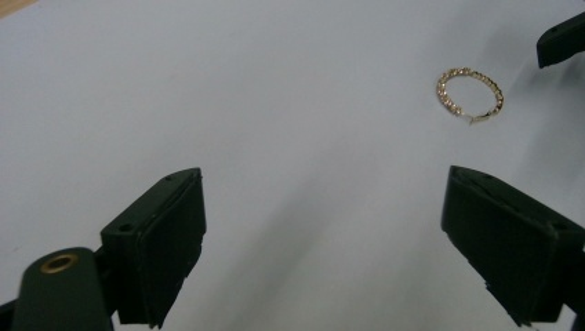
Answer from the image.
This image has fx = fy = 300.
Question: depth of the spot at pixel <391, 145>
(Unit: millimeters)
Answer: 183 millimeters

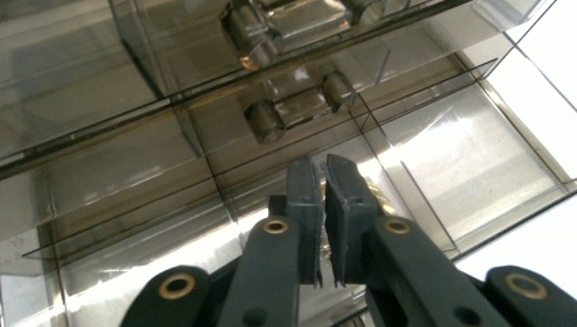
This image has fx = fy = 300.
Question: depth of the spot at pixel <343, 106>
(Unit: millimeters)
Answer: 95 millimeters

